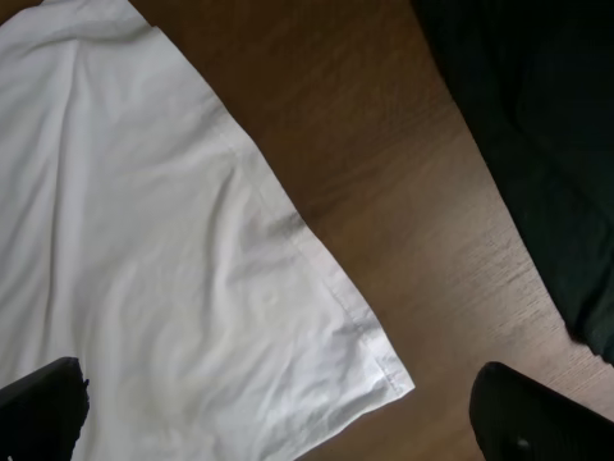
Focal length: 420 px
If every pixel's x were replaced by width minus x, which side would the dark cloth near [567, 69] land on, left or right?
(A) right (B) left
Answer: B
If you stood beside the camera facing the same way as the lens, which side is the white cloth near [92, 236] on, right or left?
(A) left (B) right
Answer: A
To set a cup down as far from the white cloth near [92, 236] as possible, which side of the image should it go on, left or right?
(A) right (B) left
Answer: A
